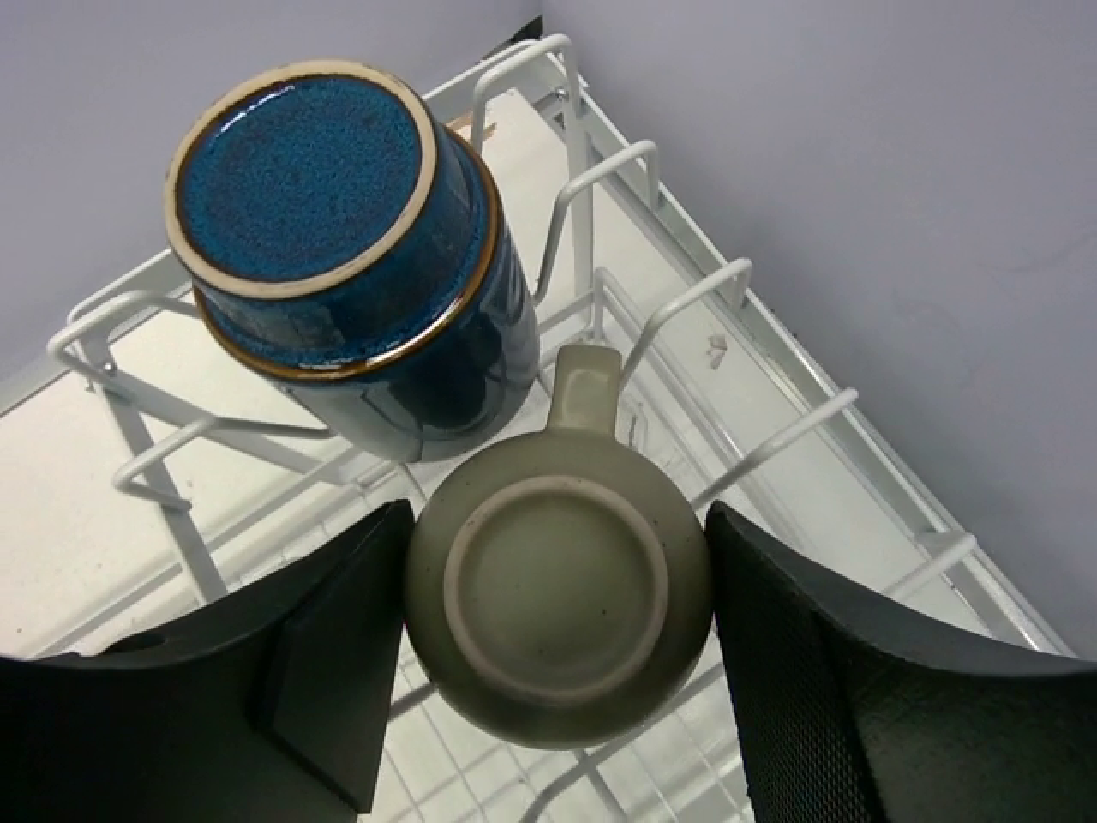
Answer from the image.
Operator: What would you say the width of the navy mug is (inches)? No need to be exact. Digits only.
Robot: 2
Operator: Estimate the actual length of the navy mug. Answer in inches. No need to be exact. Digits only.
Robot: 4
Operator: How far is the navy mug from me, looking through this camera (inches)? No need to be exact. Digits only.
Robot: 4
